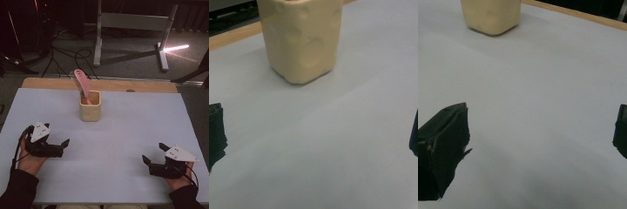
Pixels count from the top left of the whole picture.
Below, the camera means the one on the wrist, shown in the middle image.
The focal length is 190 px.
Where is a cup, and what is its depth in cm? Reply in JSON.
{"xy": [302, 39], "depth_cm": 20.9}
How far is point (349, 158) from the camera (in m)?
0.189
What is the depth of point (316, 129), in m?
0.214
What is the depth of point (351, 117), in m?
0.224
